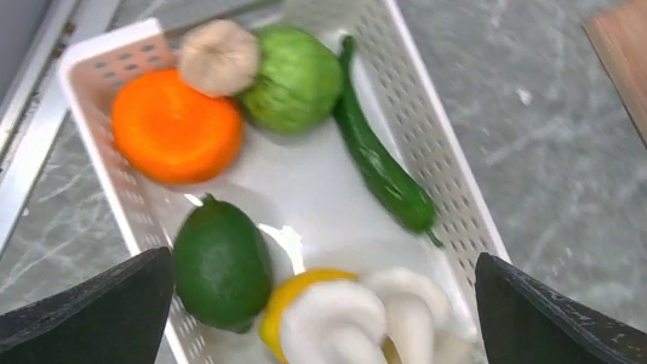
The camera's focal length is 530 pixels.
forward gap from the gripper tips along the gripper's pointing direction to the whitish bulb at pixel (219, 56) (cm) ... 18.5
lateral correction for the whitish bulb at pixel (219, 56) (cm) ... 7.1 to the left
